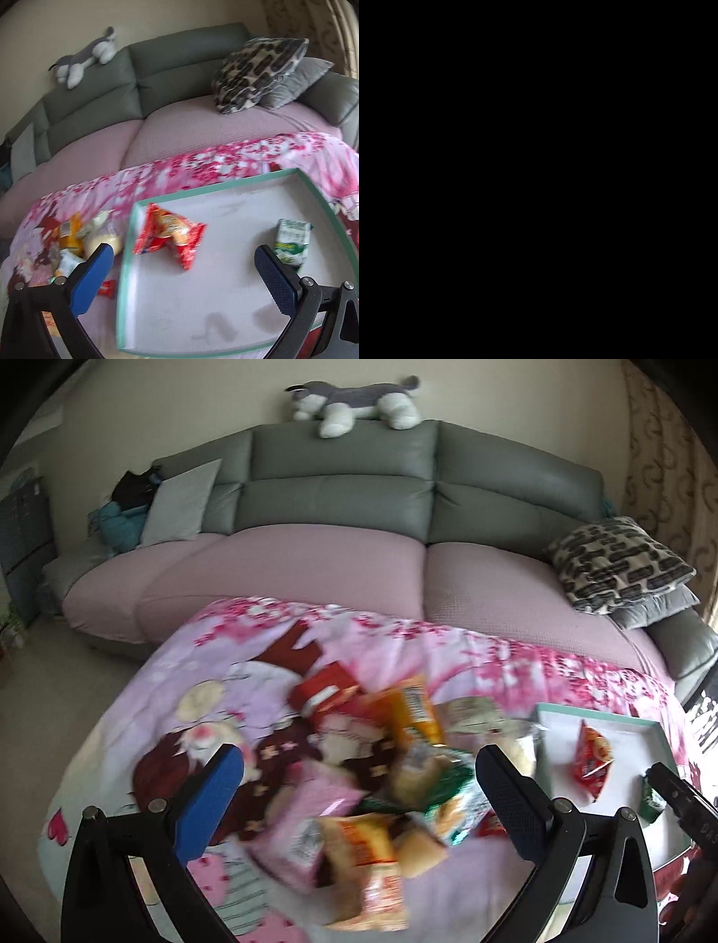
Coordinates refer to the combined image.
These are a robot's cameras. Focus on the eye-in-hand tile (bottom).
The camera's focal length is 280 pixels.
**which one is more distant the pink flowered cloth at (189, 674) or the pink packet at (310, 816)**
pink flowered cloth

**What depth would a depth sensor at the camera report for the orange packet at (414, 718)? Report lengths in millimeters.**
245

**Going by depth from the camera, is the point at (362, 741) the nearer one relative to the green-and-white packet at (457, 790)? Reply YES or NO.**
NO.

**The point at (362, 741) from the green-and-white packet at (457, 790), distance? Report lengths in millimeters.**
117

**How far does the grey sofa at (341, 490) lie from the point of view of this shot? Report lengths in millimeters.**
841

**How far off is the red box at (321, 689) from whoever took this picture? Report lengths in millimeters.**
288

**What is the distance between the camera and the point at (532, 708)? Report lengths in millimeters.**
302

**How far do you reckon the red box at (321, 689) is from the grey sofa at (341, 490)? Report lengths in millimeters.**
863

